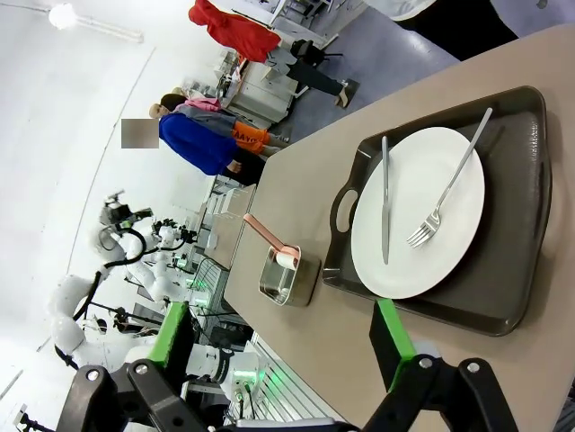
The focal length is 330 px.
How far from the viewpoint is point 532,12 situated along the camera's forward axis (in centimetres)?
105.7

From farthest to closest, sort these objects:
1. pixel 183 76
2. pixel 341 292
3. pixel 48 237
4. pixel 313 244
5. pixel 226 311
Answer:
pixel 183 76, pixel 48 237, pixel 226 311, pixel 313 244, pixel 341 292

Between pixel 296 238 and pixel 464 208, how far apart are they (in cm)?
49.7

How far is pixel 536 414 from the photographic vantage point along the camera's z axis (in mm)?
202

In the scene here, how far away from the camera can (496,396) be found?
76 millimetres

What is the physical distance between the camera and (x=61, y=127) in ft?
12.413

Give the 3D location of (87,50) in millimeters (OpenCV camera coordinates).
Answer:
(-3060, -2595, 3820)

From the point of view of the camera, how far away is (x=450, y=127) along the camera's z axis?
1.410ft

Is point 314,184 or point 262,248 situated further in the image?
point 262,248

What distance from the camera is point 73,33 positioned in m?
3.680

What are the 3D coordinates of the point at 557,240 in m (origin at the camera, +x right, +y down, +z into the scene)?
(0.273, 0.020, 0.250)

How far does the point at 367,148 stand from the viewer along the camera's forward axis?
60.4cm

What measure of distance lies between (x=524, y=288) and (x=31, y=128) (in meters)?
5.378

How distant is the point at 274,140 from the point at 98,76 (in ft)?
9.783

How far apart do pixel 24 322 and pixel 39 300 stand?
49.3 cm

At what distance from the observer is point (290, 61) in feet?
8.926

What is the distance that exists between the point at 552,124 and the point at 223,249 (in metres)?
2.287

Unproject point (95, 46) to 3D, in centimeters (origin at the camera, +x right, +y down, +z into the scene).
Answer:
(-294.7, -267.3, 386.4)

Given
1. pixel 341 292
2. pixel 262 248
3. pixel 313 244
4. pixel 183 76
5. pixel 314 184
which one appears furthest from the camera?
pixel 183 76

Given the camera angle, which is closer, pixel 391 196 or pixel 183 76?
pixel 391 196

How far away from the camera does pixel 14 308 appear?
3547 millimetres

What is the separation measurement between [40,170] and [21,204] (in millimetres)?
589

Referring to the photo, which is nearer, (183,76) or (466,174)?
(466,174)
